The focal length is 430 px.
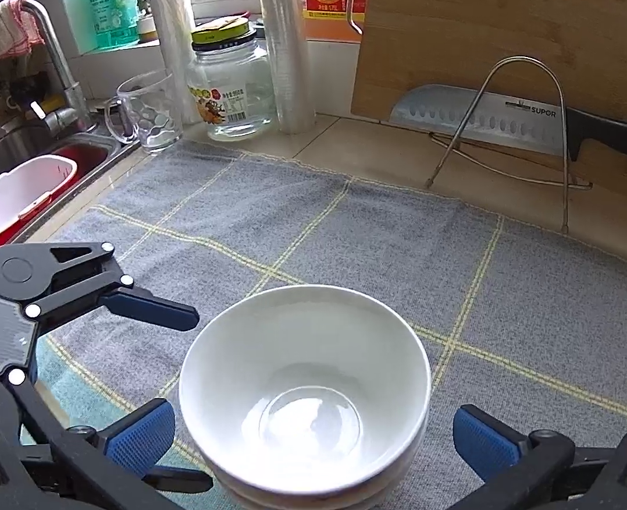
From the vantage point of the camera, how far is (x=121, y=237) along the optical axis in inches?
16.51

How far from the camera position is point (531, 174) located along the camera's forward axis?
0.43 metres

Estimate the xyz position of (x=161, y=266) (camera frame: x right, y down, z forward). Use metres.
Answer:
(-0.138, 0.008, 0.377)

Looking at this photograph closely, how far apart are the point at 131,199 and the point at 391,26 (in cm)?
34.0

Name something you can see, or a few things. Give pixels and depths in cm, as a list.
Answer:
- grey checked cloth [388, 232]: 37.8 cm
- wooden cutting board [534, 28]: 32.1 cm
- cleaver [505, 119]: 35.7 cm

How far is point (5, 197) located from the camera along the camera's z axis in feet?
1.96

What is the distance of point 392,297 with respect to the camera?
0.33 m

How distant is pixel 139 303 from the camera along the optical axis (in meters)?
0.23

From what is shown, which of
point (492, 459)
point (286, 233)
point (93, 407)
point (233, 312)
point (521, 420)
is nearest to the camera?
point (492, 459)

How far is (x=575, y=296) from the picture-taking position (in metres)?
0.31

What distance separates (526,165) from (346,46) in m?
0.26

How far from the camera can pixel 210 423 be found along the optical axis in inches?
7.11

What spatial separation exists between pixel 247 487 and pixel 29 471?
3.67 inches

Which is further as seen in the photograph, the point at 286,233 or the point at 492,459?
the point at 286,233

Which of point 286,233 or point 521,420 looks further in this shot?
point 286,233

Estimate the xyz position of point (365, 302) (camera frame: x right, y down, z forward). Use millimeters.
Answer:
(26, 23, 214)

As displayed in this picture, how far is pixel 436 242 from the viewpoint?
36.3cm

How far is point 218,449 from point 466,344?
19.1 centimetres
